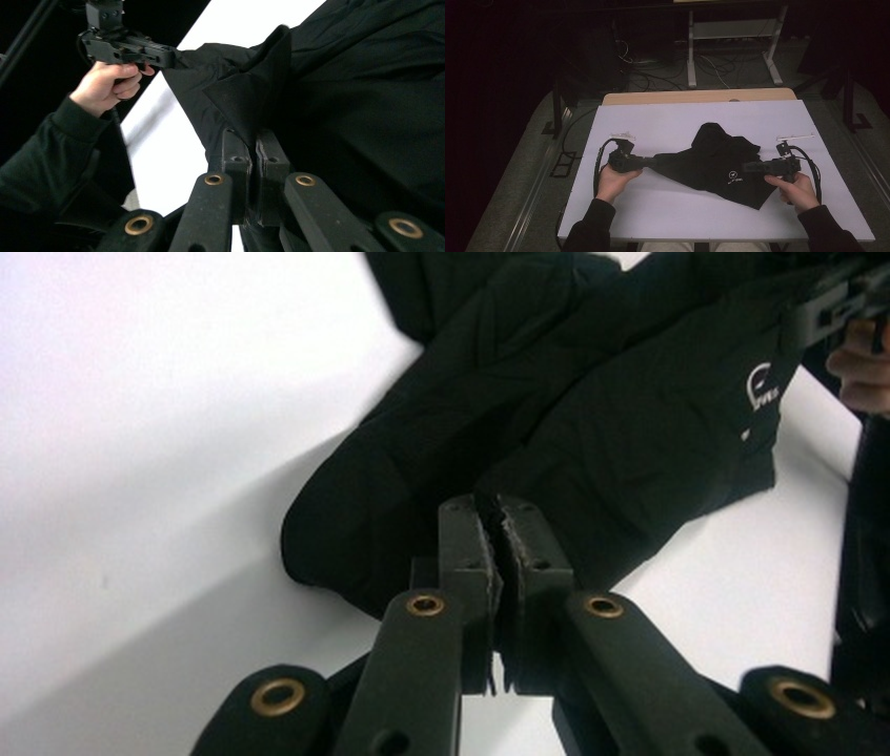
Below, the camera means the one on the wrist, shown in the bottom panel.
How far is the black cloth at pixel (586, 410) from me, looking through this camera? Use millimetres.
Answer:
The camera is 203 millimetres from the black cloth at pixel (586, 410).
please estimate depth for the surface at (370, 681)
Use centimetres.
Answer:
About 5.7 centimetres from the camera.
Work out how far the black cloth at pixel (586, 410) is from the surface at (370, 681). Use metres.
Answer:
~0.175 metres
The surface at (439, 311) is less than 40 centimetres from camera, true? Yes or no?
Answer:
Yes.
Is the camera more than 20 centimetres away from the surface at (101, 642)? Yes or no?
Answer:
No.
